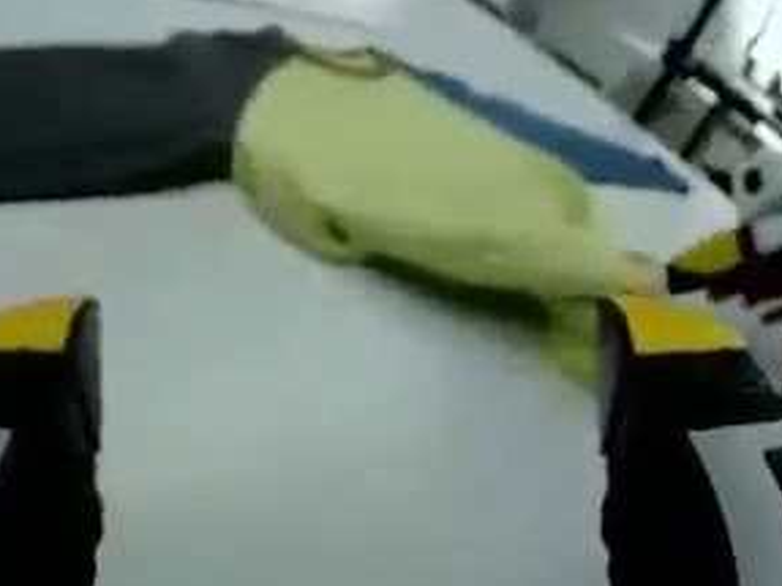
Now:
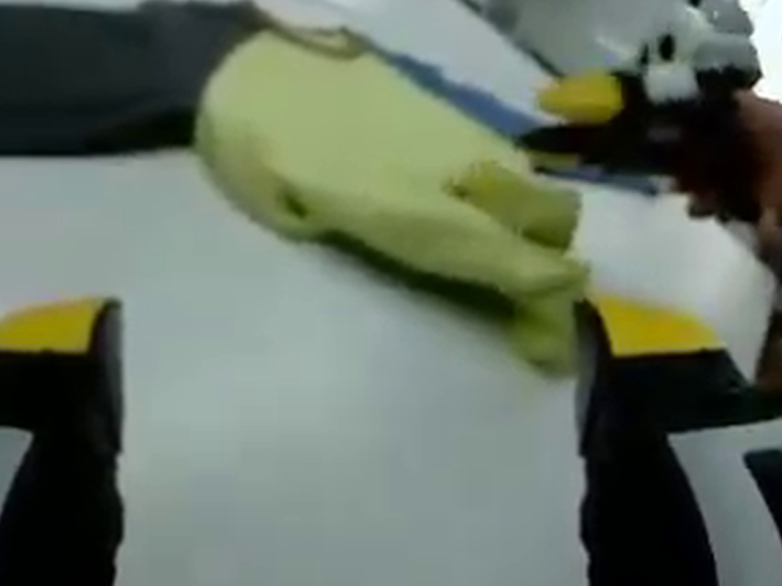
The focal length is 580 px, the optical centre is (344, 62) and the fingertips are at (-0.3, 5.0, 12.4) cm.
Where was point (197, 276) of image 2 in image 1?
[242, 306]
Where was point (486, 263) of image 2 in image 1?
[521, 273]
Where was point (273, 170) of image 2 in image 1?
[313, 197]
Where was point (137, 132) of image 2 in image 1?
[176, 169]
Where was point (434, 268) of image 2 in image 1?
[472, 281]
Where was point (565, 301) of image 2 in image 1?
[593, 303]
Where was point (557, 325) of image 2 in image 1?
[586, 329]
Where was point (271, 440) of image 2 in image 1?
[316, 458]
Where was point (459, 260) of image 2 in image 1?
[495, 272]
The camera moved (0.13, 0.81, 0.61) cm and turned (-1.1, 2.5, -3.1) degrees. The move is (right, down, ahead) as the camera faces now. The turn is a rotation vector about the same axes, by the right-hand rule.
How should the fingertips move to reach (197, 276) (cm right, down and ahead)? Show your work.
Same point in image 1: (242, 306)
Lens distortion: too large to triangulate
Depth ~ 21.7 cm
Right of the camera ~ -5.9 cm
Down from the camera ~ 8.6 cm
Offset = (right, down, depth) - fingertips = (-5.9, 8.6, 21.7) - (-0.3, 5.0, 12.4) = (-5.6, 3.6, 9.3) cm
Would closing now pinch that exact spot? no
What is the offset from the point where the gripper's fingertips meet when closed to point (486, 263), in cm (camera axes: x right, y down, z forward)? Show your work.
Same point in image 1: (521, 273)
Lens distortion: too large to triangulate
Depth ~ 26.7 cm
Right of the camera ~ 7.0 cm
Down from the camera ~ 9.9 cm
Offset = (right, down, depth) - fingertips = (7.0, 9.9, 26.7) - (-0.3, 5.0, 12.4) = (7.3, 4.9, 14.3) cm
Would closing now pinch that exact spot? no
